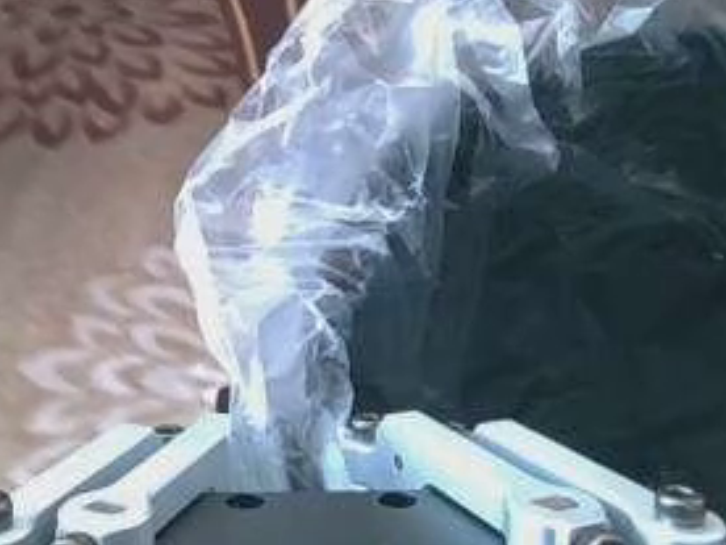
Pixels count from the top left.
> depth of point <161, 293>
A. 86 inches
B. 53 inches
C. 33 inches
C.
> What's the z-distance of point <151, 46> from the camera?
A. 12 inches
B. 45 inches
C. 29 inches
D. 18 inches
B.
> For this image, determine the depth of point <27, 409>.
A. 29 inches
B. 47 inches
A.
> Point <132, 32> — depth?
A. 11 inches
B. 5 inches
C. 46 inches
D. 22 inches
C.
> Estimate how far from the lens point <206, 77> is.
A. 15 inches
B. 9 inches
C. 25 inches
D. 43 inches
D.
